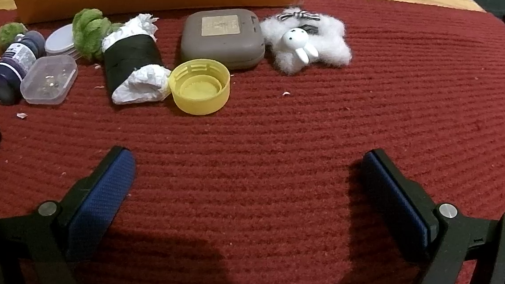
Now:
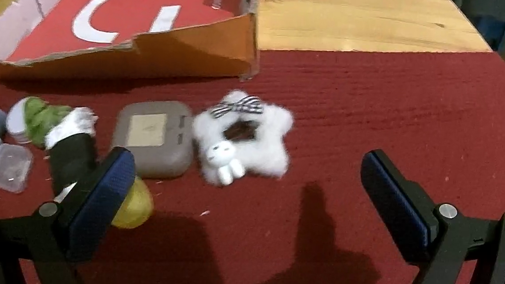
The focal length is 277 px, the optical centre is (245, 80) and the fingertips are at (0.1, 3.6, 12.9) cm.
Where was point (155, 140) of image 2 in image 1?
[230, 31]
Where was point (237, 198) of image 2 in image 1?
[309, 83]
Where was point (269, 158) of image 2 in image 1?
[336, 47]
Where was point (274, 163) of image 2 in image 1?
[341, 50]
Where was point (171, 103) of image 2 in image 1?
[237, 10]
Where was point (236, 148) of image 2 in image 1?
[308, 36]
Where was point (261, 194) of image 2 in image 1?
[331, 79]
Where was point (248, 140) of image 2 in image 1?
[314, 35]
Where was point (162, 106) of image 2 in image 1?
[229, 11]
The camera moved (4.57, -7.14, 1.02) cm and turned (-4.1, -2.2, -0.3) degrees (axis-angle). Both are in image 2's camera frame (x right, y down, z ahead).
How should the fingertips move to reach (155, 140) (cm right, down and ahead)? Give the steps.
In image 1: (230, 31)
Lens distortion: small
Without the rotation = (230, 31) rotated by (4.1, 2.2, 0.3) degrees = (241, 10)
Disparity in y = 10 - 140 = -130 px
Pixels from centre = 10 - 80 = -70 px
Depth = (focal length · move down - pixels from centre · move ahead) / disparity = (277 · (-7.14) - (-70) · 1.02) / (-130) = (-1977.78 - (-71.4)) / (-130) = -1906.38 / (-130) = 14.7 cm
Right of the camera ≈ -5.0 cm
Down from the camera ≈ 3.4 cm
Offset = (right, down, depth) - fingertips = (-5.0, 3.4, 14.7) - (0.1, 3.6, 12.9) = (-5.1, -0.2, 1.8) cm
Between the fingers? no
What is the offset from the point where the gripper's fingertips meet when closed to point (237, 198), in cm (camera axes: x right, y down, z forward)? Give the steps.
In image 1: (309, 83)
Lens distortion: small
Without the rotation = (309, 83) rotated by (4.1, 2.2, 0.3) degrees = (320, 63)
Disparity in y = 63 - 198 = -135 px
Pixels from centre = 63 - 80 = -17 px
Depth = (focal length · move down - pixels from centre · move ahead) / disparity = (277 · (-7.14) - (-17) · 1.02) / (-135) = (-1977.78 - (-17.34)) / (-135) = -1960.44 / (-135) = 14.5 cm
Right of the camera ≈ -0.4 cm
Down from the camera ≈ 6.6 cm
Offset = (right, down, depth) - fingertips = (-0.4, 6.6, 14.5) - (0.1, 3.6, 12.9) = (-0.5, 3.0, 1.6) cm
Between the fingers? no
